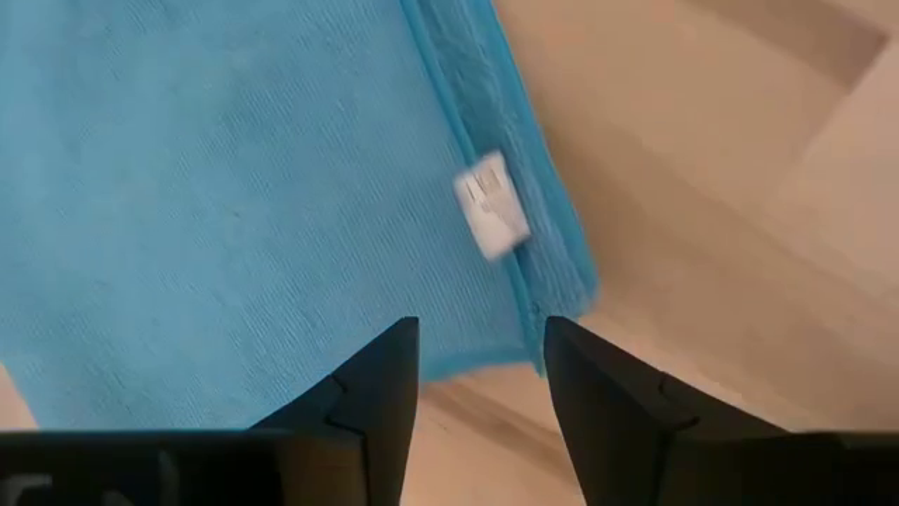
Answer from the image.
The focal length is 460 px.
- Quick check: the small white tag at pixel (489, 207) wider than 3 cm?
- No
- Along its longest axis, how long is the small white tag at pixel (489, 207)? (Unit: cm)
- About 2.8 cm
